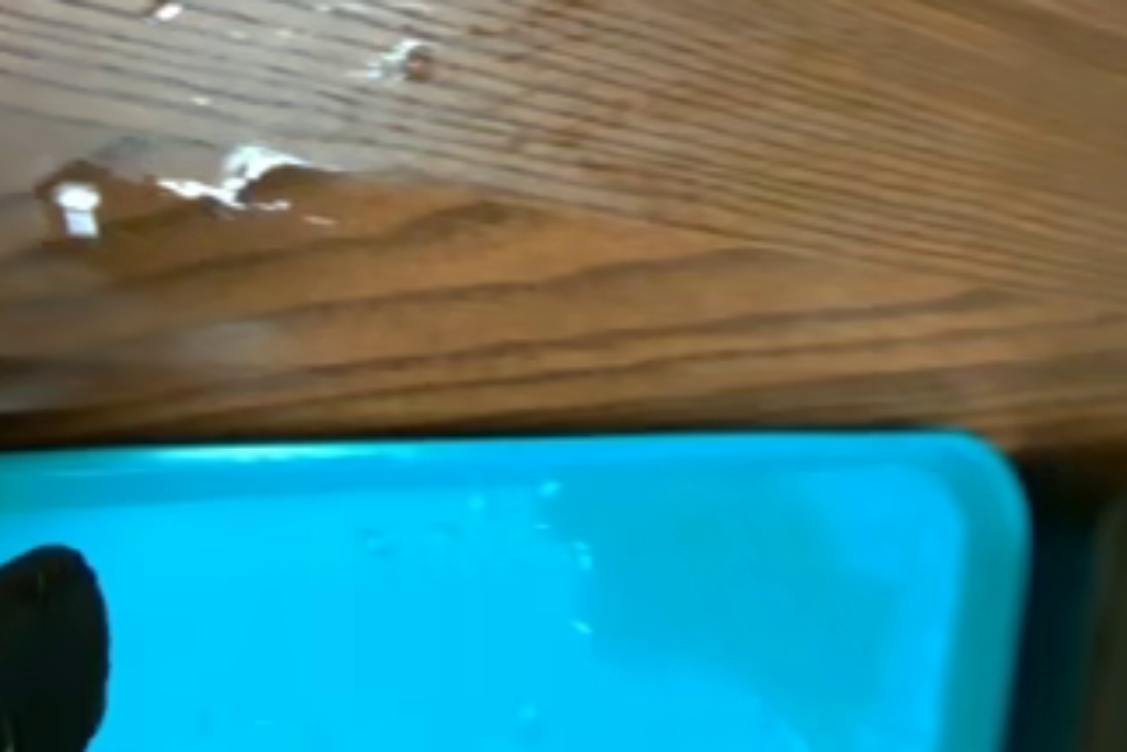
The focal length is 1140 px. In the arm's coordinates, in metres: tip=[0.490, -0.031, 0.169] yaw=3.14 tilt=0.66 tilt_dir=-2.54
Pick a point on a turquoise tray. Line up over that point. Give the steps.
Turquoise tray: at (603, 638)
Spot straight below the gripper: (209, 291)
Offset right in the picture ≈ 0.097 m
Offset up in the picture ≈ -0.102 m
Picture right, in the arm's axes = (cos(yaw), sin(yaw)) = (cos(3.14), sin(3.14)) = (-1.000, 0.002)
Picture up, in the arm's axes = (-sin(yaw), cos(yaw)) = (-0.002, -1.000)
Move = offset right × picture right + offset up × picture up = 0.097 × (-1.000, 0.002) + (-0.102) × (-0.002, -1.000) = (-0.097, 0.102) m
Goal = tip + move = (0.490, -0.031) + (-0.097, 0.102) = (0.393, 0.071) m
Length of the move = √((-0.097)² + 0.102²) = 0.141 m
Lined up before moving (within 0.02 m)? 0.141 ≥ 0.02, so no
